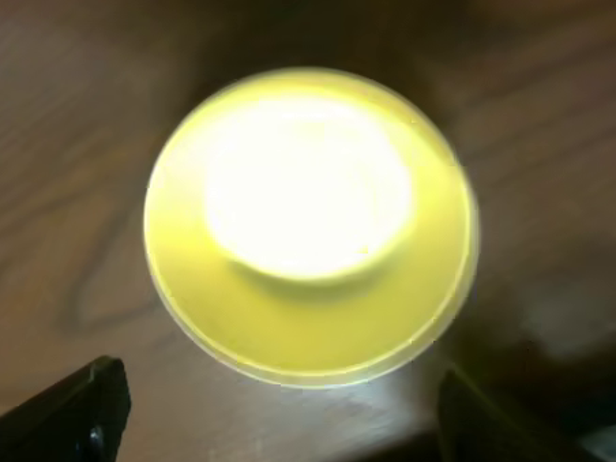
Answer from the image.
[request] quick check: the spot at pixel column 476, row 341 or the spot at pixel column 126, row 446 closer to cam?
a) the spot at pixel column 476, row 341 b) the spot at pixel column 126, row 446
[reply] a) the spot at pixel column 476, row 341
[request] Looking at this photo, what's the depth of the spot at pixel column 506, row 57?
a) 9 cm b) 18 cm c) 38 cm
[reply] b) 18 cm
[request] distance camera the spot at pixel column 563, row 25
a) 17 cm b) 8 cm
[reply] a) 17 cm
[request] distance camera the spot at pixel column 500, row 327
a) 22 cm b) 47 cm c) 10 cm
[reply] a) 22 cm
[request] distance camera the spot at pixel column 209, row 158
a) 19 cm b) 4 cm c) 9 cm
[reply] a) 19 cm
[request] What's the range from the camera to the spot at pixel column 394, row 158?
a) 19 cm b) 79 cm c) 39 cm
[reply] a) 19 cm
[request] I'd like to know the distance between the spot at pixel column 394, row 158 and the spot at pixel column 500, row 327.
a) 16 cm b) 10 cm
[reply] b) 10 cm
